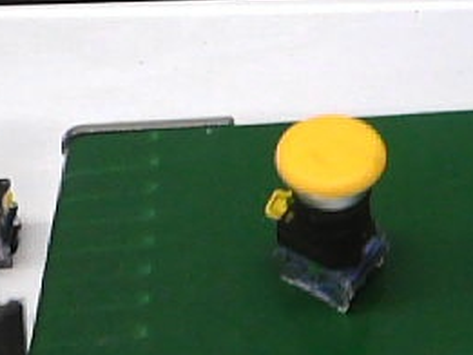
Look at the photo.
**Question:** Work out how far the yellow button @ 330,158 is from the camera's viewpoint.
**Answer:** ~30.5 centimeters

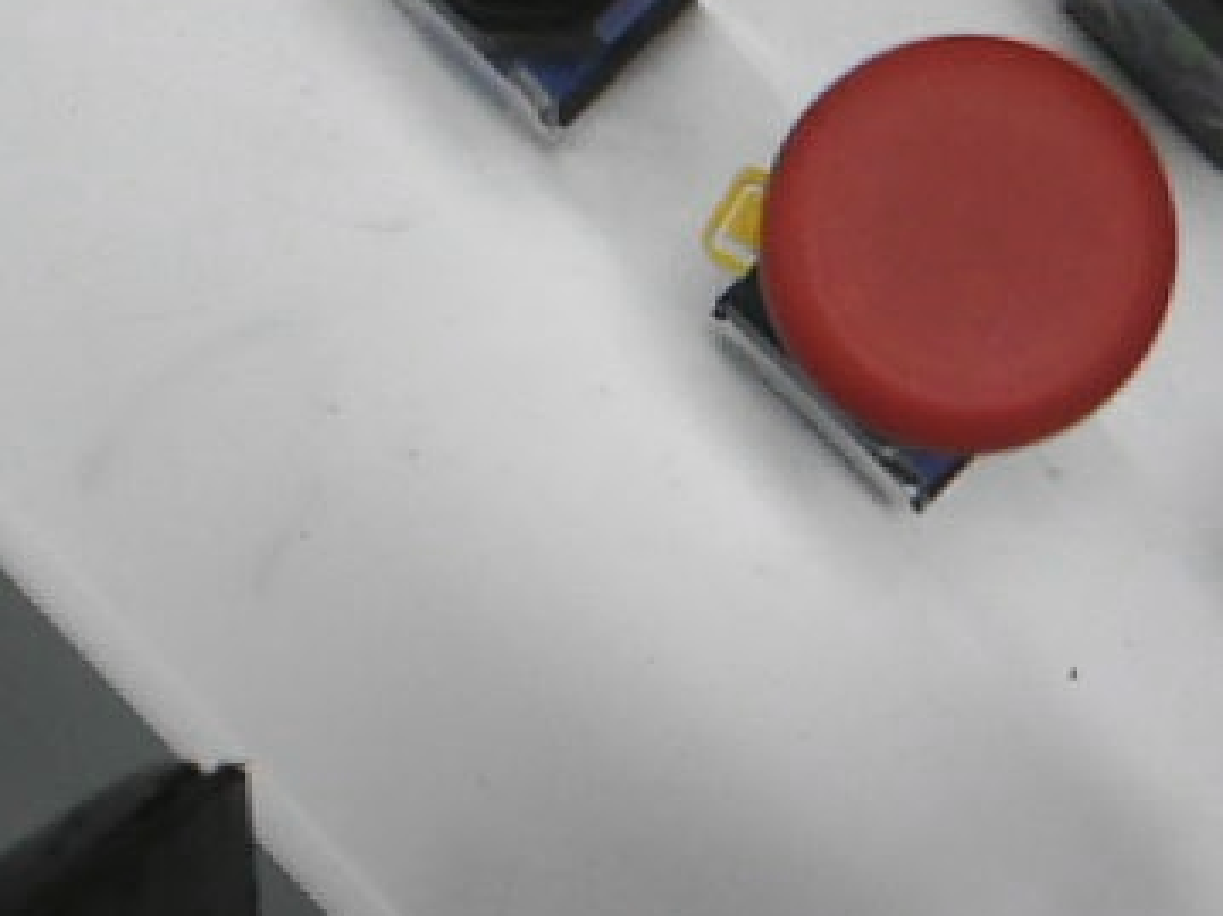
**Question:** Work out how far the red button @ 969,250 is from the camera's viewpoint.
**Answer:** ~15.3 centimeters

